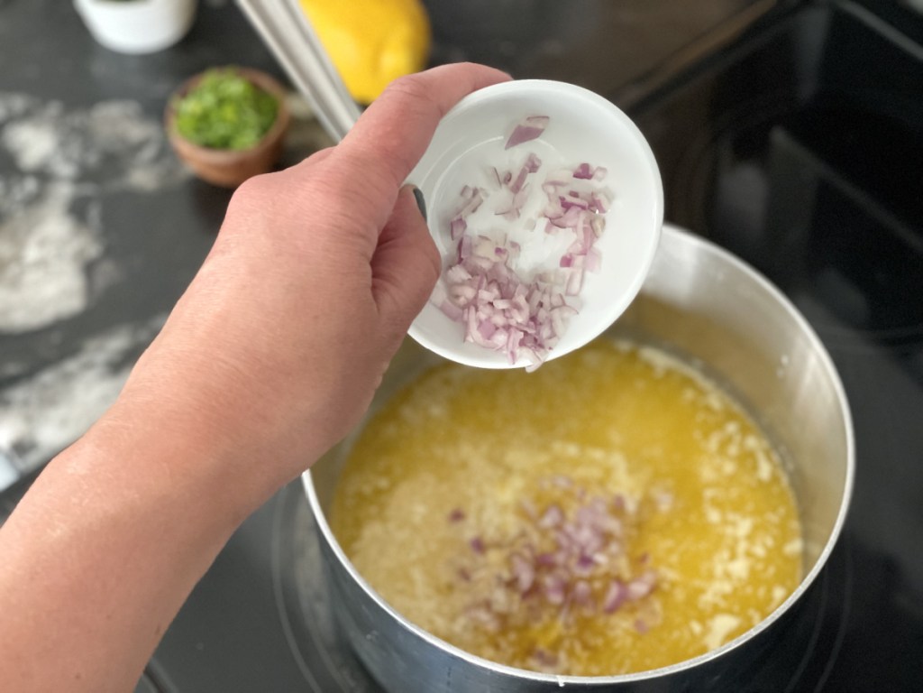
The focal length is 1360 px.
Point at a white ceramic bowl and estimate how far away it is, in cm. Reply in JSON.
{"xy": [554, 149], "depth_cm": 47.6}
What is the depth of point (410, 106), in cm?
43.4
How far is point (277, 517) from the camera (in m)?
0.544
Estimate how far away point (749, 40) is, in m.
0.666
